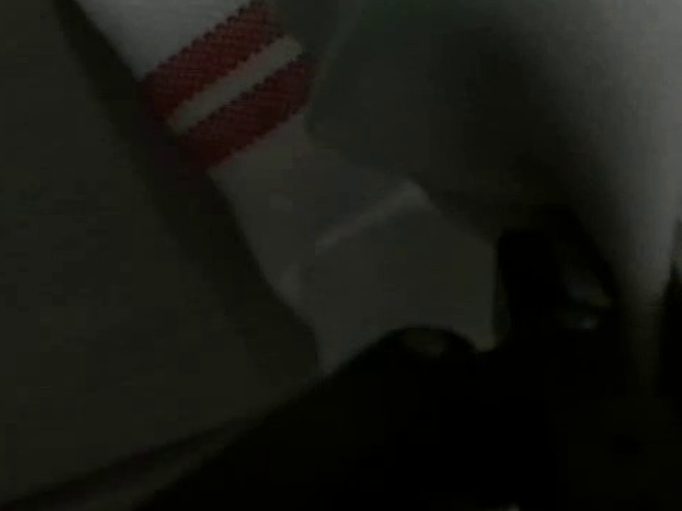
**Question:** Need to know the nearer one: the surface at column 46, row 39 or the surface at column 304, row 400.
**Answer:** The surface at column 304, row 400

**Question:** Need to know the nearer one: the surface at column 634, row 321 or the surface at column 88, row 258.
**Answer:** The surface at column 634, row 321

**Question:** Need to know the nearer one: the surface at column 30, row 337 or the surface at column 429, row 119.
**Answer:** The surface at column 429, row 119

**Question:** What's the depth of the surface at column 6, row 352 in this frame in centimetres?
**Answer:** ~25.3 cm

